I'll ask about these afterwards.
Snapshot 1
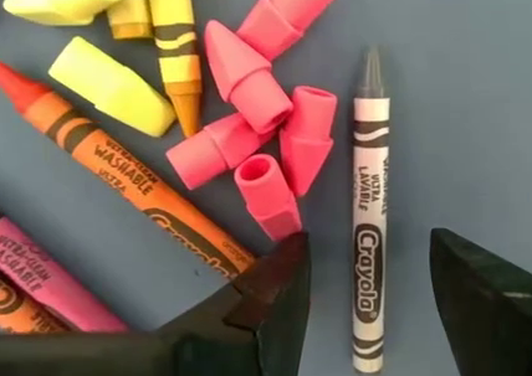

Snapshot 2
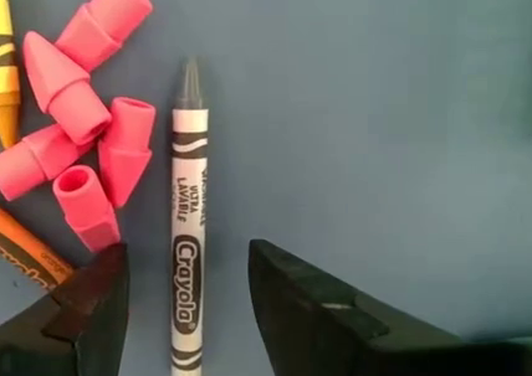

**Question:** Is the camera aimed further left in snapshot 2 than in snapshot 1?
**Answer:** no

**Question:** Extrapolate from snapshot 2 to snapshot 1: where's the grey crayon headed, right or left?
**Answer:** right

